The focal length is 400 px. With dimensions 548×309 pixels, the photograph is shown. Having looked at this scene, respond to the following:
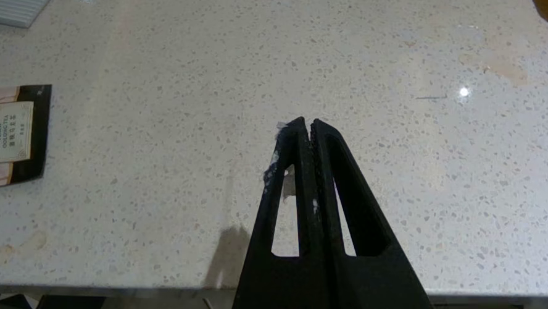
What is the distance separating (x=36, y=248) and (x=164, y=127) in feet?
0.397

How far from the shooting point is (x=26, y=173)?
0.956 ft

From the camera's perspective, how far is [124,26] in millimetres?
360

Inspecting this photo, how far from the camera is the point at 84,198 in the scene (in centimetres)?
28.2

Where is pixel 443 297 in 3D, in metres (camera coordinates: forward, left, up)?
(0.255, -0.108, -0.091)

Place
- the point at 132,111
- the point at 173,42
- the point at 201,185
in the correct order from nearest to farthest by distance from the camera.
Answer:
the point at 201,185
the point at 132,111
the point at 173,42

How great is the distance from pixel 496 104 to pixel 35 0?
42.3 cm

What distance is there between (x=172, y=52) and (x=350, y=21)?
161 millimetres

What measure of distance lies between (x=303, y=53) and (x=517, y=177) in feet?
0.626

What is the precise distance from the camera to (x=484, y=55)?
33.7 cm

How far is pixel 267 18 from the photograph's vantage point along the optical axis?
361 millimetres

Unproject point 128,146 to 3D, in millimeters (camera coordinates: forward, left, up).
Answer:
(301, 111, 6)

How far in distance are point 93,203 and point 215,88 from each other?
0.419 feet

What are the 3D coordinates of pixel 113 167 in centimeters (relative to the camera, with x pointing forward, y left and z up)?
(29.3, 11.9, -0.9)

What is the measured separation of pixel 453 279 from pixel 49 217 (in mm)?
278

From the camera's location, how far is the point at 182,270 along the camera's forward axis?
0.259 m

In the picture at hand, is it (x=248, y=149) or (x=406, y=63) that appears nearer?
(x=248, y=149)

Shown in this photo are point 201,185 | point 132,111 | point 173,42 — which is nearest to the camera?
point 201,185

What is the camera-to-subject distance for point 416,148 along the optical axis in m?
0.298

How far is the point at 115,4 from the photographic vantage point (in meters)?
0.374

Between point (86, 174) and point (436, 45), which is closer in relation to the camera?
point (86, 174)

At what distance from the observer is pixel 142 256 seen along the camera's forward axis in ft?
0.864

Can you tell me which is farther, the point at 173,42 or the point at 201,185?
the point at 173,42
